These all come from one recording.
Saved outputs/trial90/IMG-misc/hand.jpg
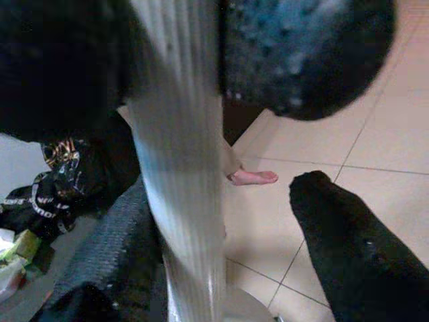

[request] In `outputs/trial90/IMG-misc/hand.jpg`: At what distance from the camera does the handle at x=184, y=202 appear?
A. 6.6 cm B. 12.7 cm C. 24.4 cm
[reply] A
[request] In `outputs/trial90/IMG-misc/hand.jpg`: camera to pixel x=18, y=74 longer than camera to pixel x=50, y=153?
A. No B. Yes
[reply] A
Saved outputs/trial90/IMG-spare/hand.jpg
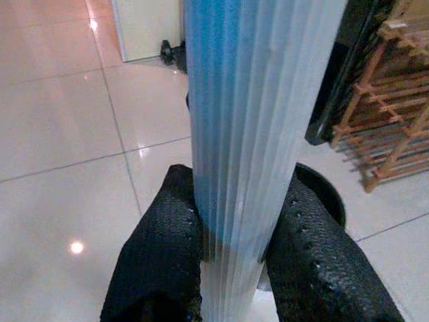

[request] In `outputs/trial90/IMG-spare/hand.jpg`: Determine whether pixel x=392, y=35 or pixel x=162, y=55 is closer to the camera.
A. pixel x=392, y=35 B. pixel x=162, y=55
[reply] A
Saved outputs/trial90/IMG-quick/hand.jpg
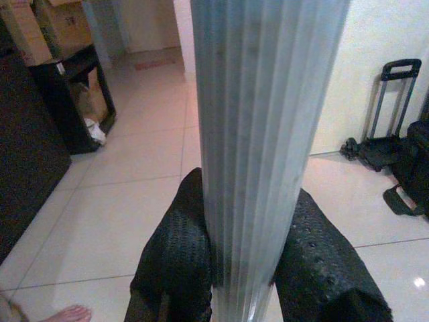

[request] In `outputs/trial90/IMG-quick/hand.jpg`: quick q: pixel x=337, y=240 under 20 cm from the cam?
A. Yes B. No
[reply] A
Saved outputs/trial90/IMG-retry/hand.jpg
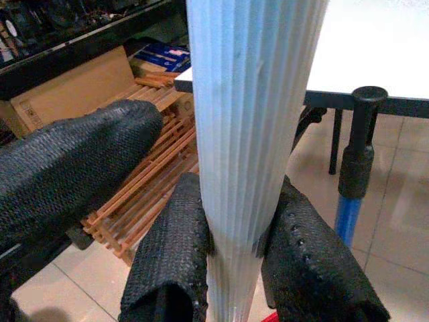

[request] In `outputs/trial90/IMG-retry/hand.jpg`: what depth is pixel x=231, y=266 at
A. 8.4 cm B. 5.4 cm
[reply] A
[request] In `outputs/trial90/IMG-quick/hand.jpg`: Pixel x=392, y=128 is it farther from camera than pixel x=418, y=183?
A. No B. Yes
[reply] B
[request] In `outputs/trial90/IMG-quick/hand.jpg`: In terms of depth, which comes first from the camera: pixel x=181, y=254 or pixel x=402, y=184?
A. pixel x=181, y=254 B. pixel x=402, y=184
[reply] A
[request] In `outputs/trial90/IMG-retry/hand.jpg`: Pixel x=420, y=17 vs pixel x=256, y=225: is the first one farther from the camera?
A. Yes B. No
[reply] A
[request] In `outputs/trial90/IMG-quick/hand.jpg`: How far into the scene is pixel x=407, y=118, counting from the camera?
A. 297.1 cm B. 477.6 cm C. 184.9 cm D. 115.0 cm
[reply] D
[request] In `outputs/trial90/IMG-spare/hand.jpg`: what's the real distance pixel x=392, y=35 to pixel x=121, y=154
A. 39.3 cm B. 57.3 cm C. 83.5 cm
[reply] C
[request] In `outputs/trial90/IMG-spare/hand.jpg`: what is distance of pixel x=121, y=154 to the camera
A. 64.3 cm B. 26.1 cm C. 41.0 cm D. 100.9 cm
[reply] D
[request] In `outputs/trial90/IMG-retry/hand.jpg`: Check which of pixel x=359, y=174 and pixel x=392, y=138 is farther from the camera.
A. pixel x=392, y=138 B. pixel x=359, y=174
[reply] A
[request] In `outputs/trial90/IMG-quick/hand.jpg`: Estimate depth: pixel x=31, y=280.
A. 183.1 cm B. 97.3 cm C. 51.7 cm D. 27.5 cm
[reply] B
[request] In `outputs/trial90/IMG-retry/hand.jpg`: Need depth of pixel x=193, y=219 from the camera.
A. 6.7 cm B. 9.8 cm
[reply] A
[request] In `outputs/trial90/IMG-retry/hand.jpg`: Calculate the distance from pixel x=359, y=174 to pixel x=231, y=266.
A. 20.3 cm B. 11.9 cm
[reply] A
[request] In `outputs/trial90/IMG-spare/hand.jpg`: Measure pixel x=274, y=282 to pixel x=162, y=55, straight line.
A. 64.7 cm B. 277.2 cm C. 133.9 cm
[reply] C
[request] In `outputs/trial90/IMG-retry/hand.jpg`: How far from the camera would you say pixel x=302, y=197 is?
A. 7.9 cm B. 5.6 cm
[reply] A
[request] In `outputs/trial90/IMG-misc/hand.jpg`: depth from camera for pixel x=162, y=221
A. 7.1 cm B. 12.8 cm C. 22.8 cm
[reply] A
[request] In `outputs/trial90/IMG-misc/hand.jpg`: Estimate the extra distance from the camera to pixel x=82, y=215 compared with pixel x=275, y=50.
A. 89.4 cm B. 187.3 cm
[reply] A
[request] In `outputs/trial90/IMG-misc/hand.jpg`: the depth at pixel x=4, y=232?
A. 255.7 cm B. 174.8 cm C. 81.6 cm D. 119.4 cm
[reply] C
